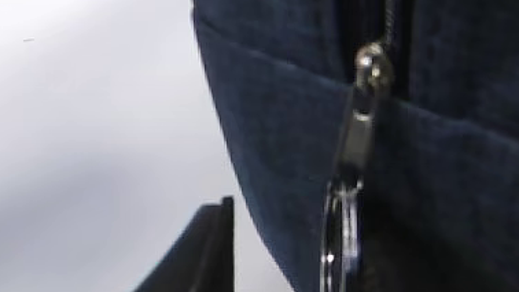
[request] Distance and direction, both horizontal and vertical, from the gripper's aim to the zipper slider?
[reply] right 0.5in, then up 1.4in
